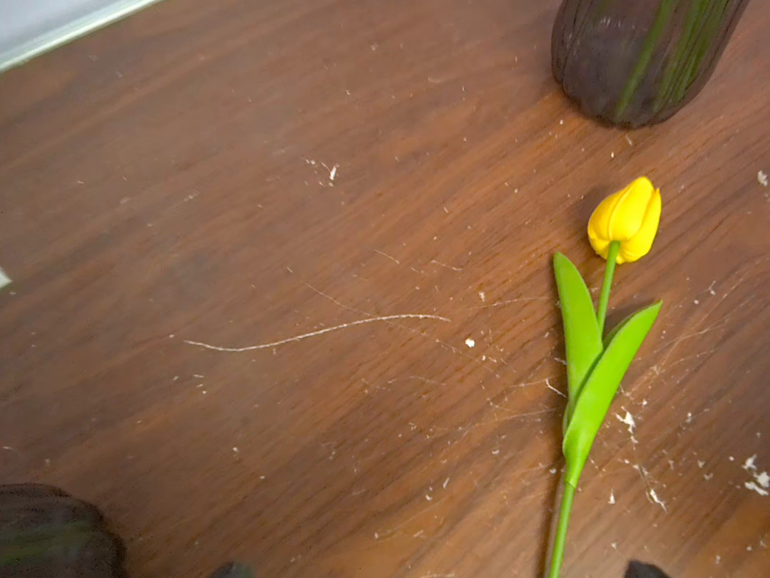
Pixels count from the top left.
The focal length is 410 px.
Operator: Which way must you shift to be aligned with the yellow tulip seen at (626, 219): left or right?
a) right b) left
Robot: a
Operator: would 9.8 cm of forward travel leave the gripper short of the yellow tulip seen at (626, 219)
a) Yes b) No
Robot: a
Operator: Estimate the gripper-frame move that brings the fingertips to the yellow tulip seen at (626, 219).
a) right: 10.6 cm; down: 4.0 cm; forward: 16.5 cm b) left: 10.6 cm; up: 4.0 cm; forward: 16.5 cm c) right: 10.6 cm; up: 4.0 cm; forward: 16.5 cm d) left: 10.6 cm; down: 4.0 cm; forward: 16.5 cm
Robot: c
